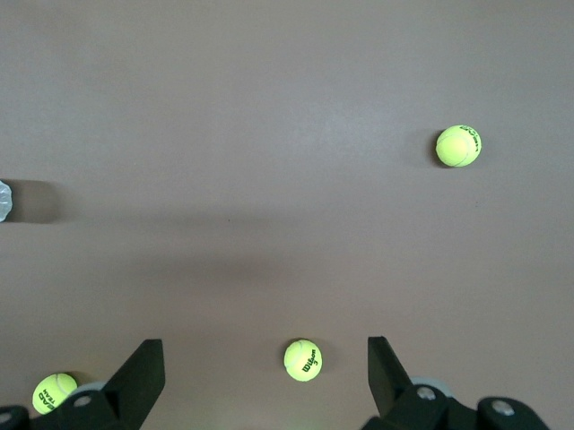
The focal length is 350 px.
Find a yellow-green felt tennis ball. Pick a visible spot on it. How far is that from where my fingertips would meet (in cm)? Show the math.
Where the fingertips would meet: at (266, 342), depth ≈ 16.4 cm
Yellow-green felt tennis ball: at (303, 360), depth ≈ 59.5 cm
Ahead = object depth − fingertip depth = 59.5 − 16.4 = 43.1 cm
Right of the fingertips ≈ 3.5 cm
Down from the fingertips ≈ 18.9 cm
Straight-line distance = √(ahead² + right² + down²) = √(43.1² + 3.5² + 18.9²) = 47.2 cm
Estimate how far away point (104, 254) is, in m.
0.63
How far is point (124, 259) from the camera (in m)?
0.63
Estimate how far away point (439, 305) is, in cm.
63.1
